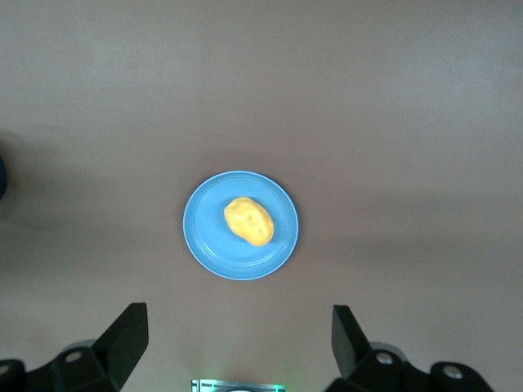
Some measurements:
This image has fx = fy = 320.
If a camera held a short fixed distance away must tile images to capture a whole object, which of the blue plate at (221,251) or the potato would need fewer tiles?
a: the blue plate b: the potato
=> b
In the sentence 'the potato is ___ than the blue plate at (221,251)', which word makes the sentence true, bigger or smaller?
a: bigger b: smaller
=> b
